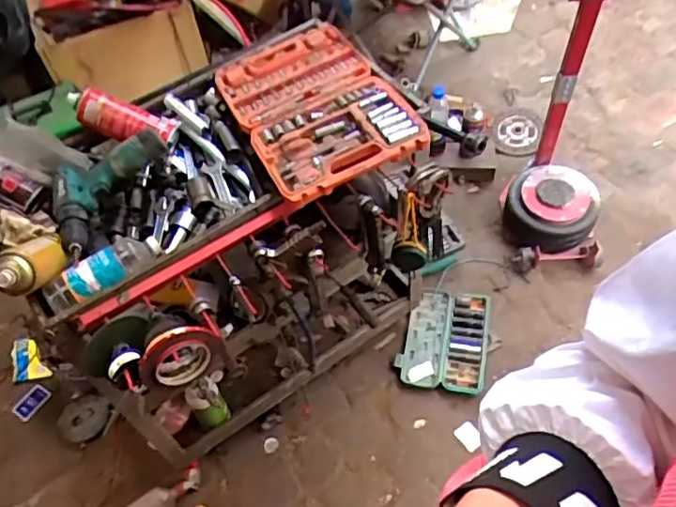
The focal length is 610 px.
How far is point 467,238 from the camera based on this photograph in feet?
5.467

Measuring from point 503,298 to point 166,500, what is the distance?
963 millimetres

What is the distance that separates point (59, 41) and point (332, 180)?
126.7cm

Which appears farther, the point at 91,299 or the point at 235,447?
the point at 235,447

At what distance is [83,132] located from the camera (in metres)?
1.058

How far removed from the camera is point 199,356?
908 mm

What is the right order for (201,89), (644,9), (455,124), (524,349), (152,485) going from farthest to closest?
1. (644,9)
2. (455,124)
3. (524,349)
4. (152,485)
5. (201,89)

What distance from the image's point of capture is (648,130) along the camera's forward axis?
1.897m

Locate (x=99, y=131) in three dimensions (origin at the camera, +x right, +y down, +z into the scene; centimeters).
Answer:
(-39.1, -20.0, 100.6)

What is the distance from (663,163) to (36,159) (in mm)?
1706

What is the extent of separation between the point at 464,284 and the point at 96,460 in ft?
3.324

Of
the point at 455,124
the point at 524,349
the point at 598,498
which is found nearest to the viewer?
the point at 598,498

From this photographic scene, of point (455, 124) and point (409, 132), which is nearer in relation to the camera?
point (409, 132)

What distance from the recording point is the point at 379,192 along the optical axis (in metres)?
1.076

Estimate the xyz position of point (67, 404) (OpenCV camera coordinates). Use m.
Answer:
(-0.686, 0.381, 1.549)

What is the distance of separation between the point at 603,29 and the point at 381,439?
1.641 metres

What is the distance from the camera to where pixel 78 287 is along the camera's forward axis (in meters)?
0.850

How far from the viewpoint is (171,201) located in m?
0.983

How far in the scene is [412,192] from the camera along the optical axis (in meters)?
0.982

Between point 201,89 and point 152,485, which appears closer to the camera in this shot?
point 201,89

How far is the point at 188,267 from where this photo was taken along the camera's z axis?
0.910 m

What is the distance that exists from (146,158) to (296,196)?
237mm

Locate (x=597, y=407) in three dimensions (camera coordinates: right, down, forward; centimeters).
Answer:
(13.6, 8.1, 32.1)
